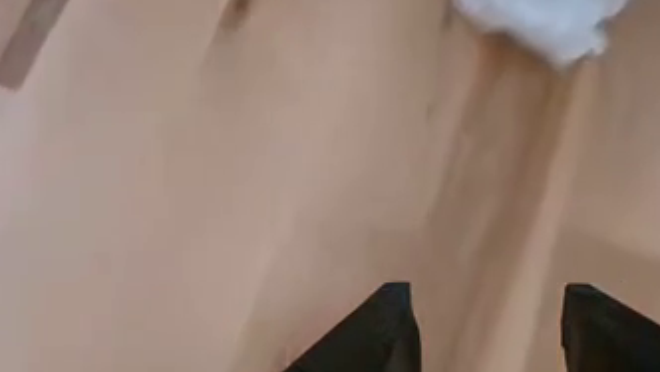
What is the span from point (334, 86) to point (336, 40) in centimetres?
1.7

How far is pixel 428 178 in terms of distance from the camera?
0.710ft

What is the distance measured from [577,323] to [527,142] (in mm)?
141

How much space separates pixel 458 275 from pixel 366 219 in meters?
0.035

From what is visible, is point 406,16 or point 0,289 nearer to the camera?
point 0,289

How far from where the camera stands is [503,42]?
23.2 centimetres

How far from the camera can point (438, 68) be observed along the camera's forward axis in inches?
8.96

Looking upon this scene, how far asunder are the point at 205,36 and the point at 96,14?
0.035m

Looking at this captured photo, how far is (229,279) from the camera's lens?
0.669 feet

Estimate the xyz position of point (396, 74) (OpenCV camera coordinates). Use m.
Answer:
(0.024, -0.039, 0.226)

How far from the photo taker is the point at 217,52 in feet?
0.734

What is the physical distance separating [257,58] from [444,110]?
66 mm

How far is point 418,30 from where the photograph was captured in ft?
0.758

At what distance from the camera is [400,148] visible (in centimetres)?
21.9

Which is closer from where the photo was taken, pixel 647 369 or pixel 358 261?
pixel 647 369

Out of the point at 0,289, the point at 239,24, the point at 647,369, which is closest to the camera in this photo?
the point at 647,369

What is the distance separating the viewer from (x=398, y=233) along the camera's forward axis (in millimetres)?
211

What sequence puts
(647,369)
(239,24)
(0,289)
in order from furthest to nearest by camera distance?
1. (239,24)
2. (0,289)
3. (647,369)

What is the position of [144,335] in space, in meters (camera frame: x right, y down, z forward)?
(-0.053, 0.044, 0.198)

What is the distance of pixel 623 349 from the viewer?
0.074 meters

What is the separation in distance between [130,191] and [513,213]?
12.4 centimetres

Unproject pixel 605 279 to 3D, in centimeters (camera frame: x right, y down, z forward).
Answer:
(9.5, 3.2, 21.1)
